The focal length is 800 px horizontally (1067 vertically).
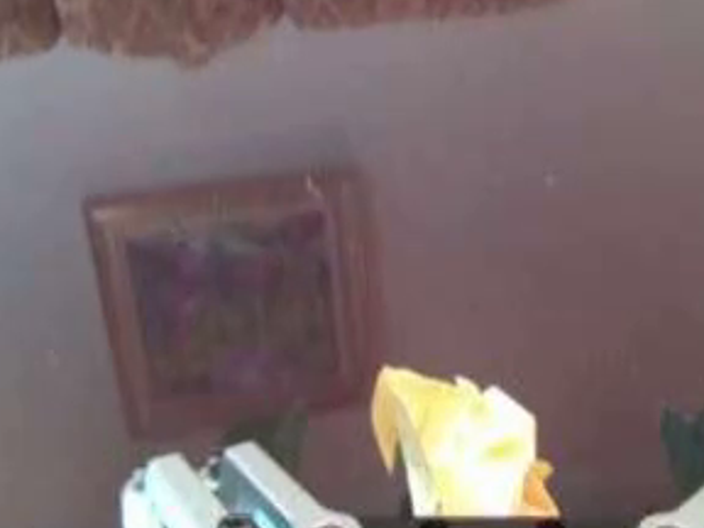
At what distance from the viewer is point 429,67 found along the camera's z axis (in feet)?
1.60

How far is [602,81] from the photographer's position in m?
0.45

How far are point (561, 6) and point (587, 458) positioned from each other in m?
0.35

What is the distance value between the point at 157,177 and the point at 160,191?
0.01m

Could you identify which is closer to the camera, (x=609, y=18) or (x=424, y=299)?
(x=424, y=299)

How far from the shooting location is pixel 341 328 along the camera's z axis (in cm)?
31.3

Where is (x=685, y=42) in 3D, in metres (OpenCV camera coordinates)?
(0.209, -0.104, 0.473)

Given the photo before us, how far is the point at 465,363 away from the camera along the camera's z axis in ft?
0.96

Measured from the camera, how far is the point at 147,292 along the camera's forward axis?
34.2 cm

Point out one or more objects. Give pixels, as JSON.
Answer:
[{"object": "yellow wrapper", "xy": [460, 438]}]

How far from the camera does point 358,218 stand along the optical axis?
0.37 m

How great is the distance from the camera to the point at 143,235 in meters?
0.38

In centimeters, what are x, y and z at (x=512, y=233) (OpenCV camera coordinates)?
(7.2, -1.1, 35.0)

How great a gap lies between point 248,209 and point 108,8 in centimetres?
30.4

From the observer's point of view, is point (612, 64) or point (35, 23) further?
point (35, 23)

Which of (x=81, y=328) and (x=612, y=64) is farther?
(x=612, y=64)

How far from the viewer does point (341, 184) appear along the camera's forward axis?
0.40m

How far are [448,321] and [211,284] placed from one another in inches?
4.01
